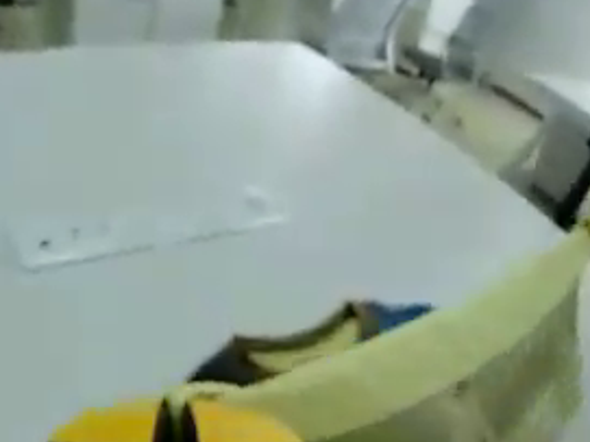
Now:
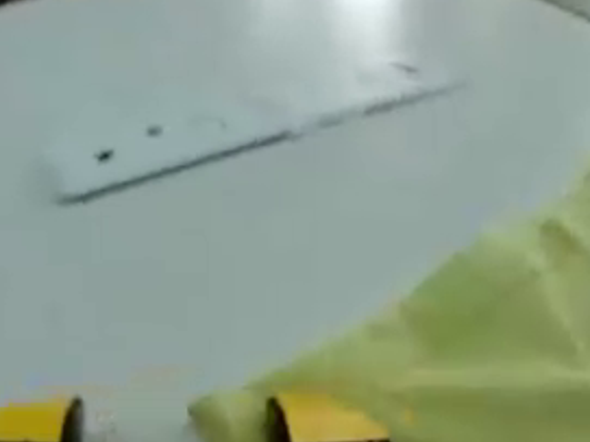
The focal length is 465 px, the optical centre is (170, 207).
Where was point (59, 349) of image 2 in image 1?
[16, 348]
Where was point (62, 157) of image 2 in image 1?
[20, 236]
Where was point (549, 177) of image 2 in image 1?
[307, 299]
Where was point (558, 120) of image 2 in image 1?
[346, 257]
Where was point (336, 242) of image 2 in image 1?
[154, 318]
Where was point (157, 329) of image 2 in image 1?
[61, 346]
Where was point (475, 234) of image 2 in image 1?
[233, 327]
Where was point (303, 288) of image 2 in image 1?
[130, 338]
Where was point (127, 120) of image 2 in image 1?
[61, 217]
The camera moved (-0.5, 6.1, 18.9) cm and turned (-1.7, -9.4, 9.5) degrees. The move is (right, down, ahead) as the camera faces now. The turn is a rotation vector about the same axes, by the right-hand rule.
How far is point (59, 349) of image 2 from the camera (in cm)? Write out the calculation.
Same point in image 1: (16, 348)
Lens distortion: too large to triangulate
Depth ≈ 15.2 cm
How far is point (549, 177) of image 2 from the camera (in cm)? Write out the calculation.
Same point in image 1: (307, 299)
Lens distortion: too large to triangulate
Depth ≈ 18.6 cm
